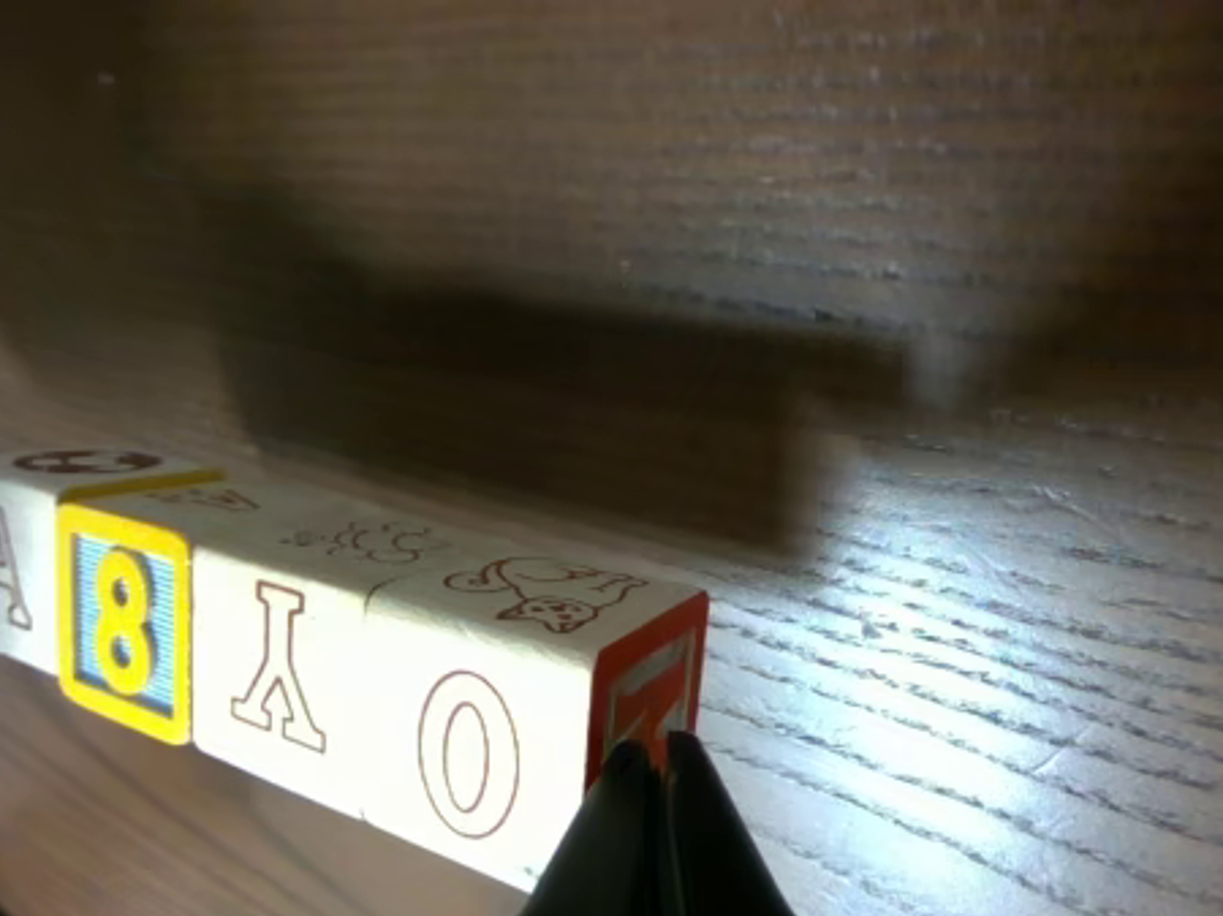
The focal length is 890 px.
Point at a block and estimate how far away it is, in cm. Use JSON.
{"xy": [536, 664], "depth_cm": 9.2}
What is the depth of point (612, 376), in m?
0.136
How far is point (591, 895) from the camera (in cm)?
6.4
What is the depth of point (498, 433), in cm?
15.0
